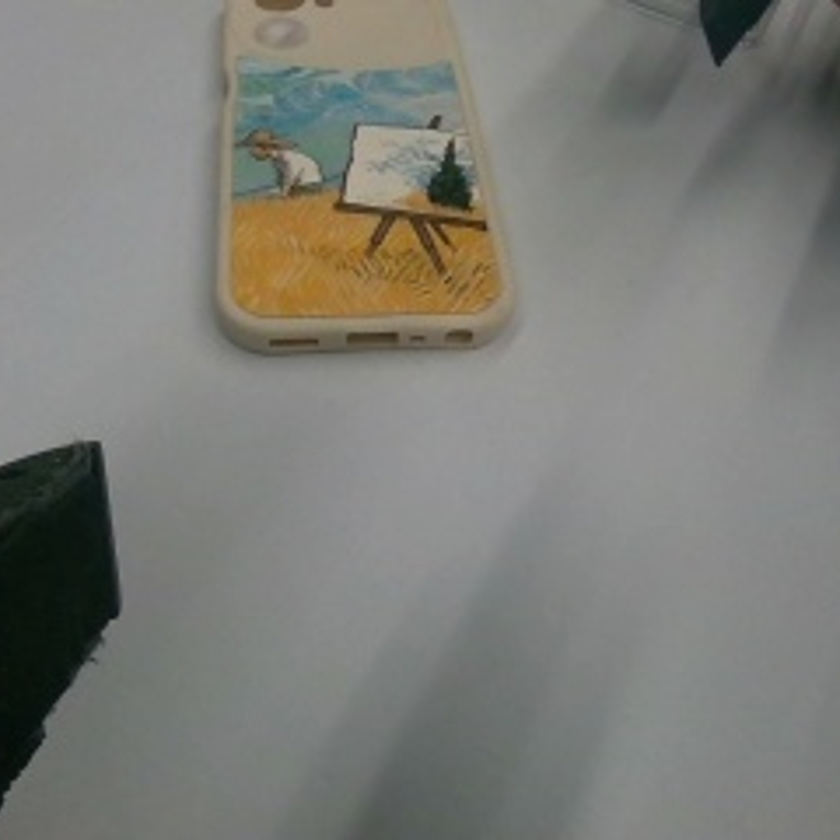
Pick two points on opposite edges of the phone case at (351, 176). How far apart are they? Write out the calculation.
True size ≈ 7.9 cm
Edge pixels: (222, 176), (488, 176)
Size in the image = 488 − 222 = 266 px
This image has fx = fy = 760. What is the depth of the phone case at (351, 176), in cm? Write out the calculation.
Depth = focal length × true size ÷ size in the image = 760 × 7.9 ÷ 266 = 22.6 cm
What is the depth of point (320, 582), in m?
0.172
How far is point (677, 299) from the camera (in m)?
0.228
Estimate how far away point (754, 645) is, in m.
0.175
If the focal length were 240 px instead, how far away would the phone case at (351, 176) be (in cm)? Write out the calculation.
Depth = focal length × true size ÷ size in the image = 240 × 7.9 ÷ 266 = 7.1 cm
